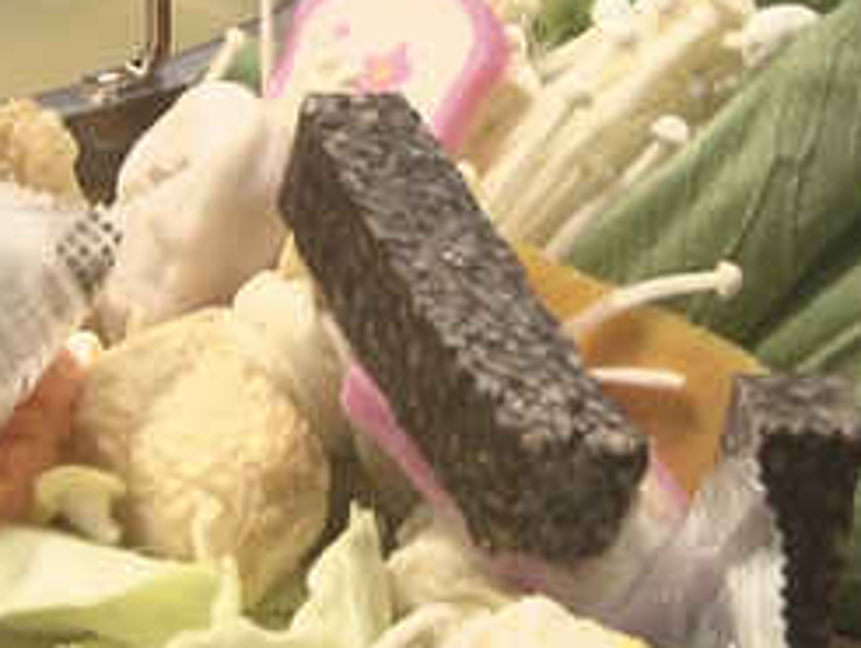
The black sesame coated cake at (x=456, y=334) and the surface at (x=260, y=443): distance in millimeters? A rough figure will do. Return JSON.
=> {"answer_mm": 43}
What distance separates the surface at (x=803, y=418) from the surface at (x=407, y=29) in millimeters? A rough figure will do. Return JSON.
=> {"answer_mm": 116}
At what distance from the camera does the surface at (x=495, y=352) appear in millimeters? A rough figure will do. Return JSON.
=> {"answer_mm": 452}
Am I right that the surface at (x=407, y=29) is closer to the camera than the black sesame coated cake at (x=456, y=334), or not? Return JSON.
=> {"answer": false}
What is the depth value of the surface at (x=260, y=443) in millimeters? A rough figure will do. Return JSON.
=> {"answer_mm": 478}
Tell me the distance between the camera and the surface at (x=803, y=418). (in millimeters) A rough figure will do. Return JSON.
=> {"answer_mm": 447}
